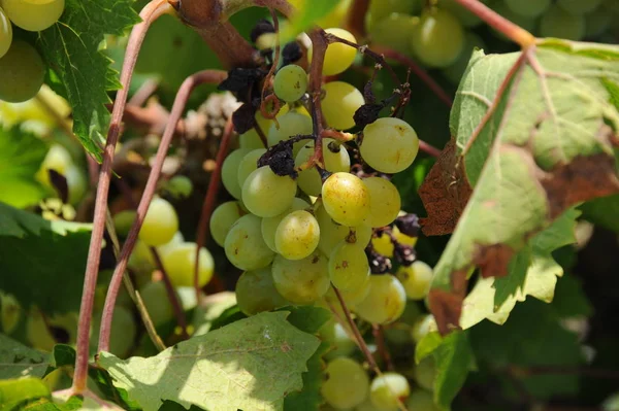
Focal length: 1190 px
Depth order question: does the yellow-green grape at (435, 36) come after the single grape at (301, 277) going away from the camera? Answer yes or no. yes
How far from the spot at (381, 241) is the yellow-green grape at (435, 36), in meters? Round it. Reply in plain English. Between the yellow-green grape at (435, 36) and the spot at (381, 241), the distance is 0.09 metres.
Distance, the single grape at (301, 277) to the pink-brown vine stem at (150, 194), in meters? Round it. Reply in plain English. The segment joining the single grape at (301, 277) and the pink-brown vine stem at (150, 194) has a length of 0.05 metres.
